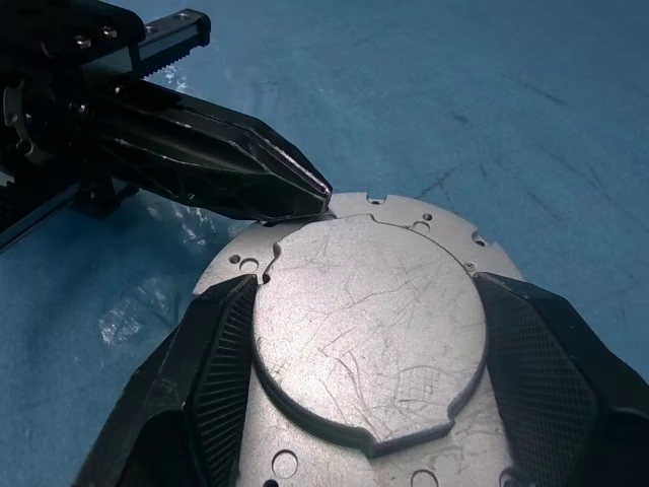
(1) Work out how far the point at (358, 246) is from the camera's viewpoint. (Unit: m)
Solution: about 0.108 m
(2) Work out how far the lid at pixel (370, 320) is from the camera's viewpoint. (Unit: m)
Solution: about 0.095 m
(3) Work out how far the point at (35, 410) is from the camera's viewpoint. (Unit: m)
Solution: about 0.122 m
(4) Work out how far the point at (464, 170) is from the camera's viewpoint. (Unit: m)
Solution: about 0.193 m
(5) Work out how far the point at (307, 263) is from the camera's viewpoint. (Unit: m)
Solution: about 0.105 m
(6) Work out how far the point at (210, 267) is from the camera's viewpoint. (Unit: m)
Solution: about 0.109 m
